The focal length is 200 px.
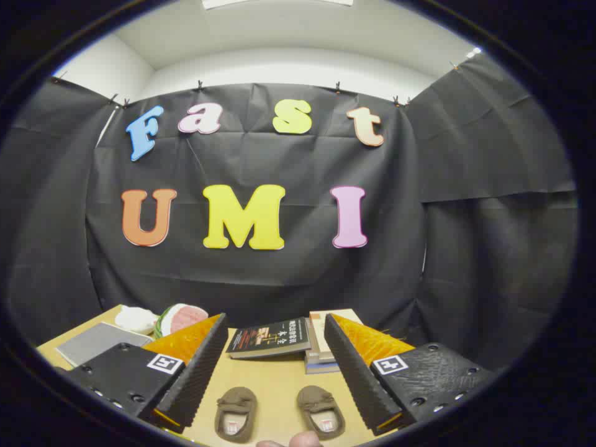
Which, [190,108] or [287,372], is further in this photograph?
[190,108]

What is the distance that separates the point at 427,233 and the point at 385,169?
42.9 cm

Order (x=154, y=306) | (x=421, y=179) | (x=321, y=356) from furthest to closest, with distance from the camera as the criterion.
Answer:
(x=421, y=179), (x=154, y=306), (x=321, y=356)

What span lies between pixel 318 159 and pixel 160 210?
0.796 m

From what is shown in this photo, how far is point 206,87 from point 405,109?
1.225 metres

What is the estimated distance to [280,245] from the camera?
0.837 metres

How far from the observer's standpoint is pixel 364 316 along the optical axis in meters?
0.863

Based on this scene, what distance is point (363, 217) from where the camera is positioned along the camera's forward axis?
0.883 meters

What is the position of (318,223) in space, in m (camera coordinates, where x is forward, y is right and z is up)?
(0.863, 0.090, 0.002)

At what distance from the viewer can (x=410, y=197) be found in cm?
88.1

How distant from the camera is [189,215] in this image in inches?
31.49

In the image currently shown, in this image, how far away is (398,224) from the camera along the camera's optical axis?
2.895 ft

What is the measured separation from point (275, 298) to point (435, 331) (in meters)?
0.821

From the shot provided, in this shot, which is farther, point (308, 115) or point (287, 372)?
point (308, 115)

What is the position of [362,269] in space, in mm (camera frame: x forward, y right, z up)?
(880, 302, -245)

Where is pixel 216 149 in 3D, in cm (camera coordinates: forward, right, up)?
(81.8, -37.1, 40.0)

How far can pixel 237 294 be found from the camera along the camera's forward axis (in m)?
0.797

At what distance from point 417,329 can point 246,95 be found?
171.1cm

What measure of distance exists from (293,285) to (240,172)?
61.5 centimetres

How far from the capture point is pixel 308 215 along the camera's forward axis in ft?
2.829

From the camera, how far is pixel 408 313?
854 millimetres

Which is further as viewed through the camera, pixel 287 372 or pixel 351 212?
pixel 351 212

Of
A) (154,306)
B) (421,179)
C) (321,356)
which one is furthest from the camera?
(421,179)
